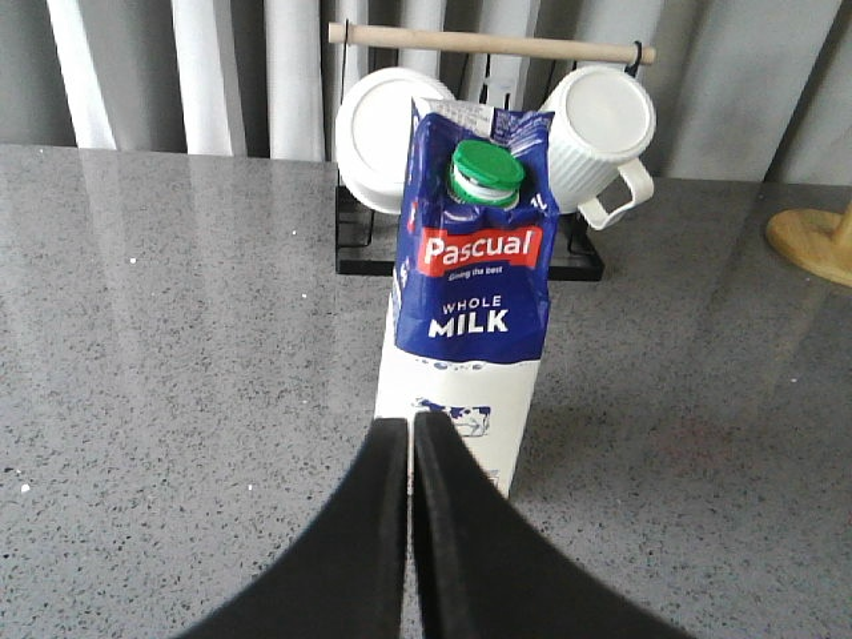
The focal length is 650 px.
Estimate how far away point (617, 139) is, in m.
0.448
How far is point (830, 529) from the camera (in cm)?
36.6
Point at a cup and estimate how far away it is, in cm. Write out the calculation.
Position in the image: (605, 120)
Opposite edges: (592, 65), (611, 224)
Span in the image = √((611 - 592)² + (224 - 65)²) = 160 px
Real span ≈ 11.8 cm
Distance = focal length × real span / span in the image = 650 × 11.8 / 160 = 47.9 cm
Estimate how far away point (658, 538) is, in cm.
35.0
